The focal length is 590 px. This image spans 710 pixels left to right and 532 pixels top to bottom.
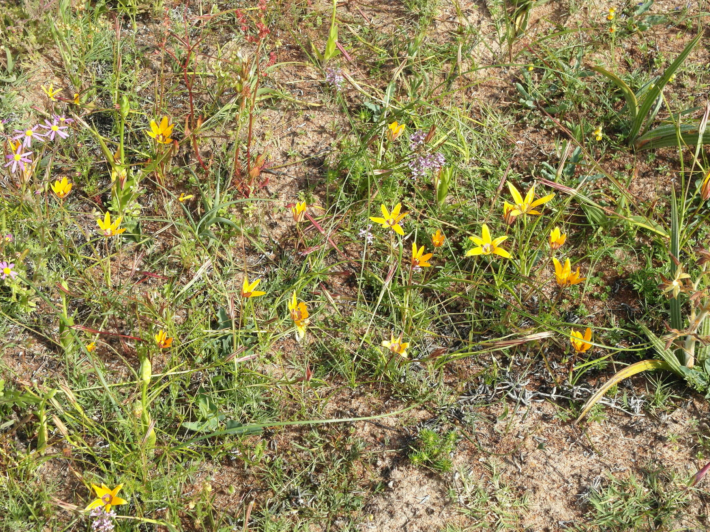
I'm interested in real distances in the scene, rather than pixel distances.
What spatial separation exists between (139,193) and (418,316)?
4.33 ft

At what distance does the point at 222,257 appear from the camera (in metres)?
2.57

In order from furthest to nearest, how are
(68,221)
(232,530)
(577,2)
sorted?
(577,2)
(68,221)
(232,530)

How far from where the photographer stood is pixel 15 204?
101 inches

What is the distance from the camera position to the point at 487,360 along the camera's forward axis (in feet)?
7.77

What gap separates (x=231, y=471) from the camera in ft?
7.02

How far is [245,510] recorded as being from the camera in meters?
2.06

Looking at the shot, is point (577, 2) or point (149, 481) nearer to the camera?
point (149, 481)

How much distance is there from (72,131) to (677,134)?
8.85 feet

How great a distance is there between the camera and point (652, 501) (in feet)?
6.72

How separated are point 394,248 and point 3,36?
89.5 inches

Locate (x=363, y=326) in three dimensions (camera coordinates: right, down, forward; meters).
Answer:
(0.04, 0.25, 2.41)

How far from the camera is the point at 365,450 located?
85.4 inches

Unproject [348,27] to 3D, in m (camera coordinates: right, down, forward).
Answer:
(-0.03, -1.29, 3.18)

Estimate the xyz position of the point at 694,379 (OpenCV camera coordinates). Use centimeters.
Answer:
(127, 42, 220)

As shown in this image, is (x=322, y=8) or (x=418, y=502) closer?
(x=418, y=502)

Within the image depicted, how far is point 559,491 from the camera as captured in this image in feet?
6.85

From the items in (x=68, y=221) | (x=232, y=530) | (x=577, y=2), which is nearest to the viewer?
(x=232, y=530)

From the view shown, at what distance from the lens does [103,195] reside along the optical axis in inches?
107

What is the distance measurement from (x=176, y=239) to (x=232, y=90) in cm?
88

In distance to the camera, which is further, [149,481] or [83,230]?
[83,230]

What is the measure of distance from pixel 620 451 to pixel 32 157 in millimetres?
2627

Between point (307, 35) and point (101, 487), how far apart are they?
93.5 inches
